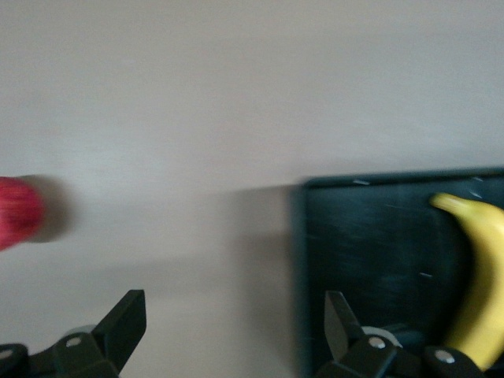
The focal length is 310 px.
### Moving the gripper left: does that take it toward the blurred red fruit seen at column 16, row 213?
yes

### Can you tell me if the blurred red fruit seen at column 16, row 213 is right or left of the banana in this shot?
left

### In the image, is the blurred red fruit seen at column 16, row 213 up or down from the banana?
up

